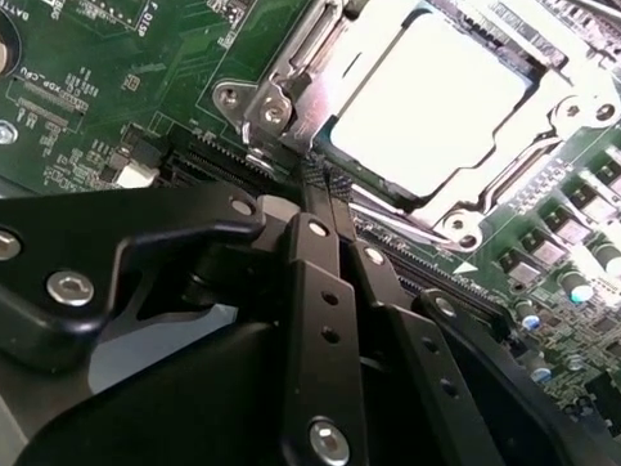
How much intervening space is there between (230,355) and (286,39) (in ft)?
0.298

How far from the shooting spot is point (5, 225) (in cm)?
7.3

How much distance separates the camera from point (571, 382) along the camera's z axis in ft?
0.745

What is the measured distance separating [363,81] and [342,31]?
1.4 cm

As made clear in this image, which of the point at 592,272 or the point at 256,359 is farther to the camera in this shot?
the point at 592,272

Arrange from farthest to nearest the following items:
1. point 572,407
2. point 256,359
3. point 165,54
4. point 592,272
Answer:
point 572,407 → point 592,272 → point 165,54 → point 256,359

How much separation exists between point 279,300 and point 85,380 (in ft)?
0.123

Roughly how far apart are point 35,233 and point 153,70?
0.079 m

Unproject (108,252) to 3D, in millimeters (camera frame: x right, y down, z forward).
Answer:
(-32, 3, 79)

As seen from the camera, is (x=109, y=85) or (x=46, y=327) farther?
(x=109, y=85)

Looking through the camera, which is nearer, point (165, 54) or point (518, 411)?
point (518, 411)

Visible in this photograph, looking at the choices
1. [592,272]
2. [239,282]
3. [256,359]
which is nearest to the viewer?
[256,359]

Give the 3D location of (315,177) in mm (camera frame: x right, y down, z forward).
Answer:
(1, -16, 147)

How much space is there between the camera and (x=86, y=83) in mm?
140

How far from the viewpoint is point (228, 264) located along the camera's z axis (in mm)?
106

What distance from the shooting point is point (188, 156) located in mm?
145

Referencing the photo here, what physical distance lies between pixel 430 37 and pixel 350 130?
31 millimetres

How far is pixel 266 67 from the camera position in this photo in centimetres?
14.0

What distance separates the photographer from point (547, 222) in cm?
17.4

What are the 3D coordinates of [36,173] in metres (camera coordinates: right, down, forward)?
(-0.087, -0.019, 0.156)

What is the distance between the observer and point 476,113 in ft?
0.472

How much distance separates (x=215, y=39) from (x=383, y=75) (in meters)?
0.046

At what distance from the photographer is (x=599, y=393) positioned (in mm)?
221
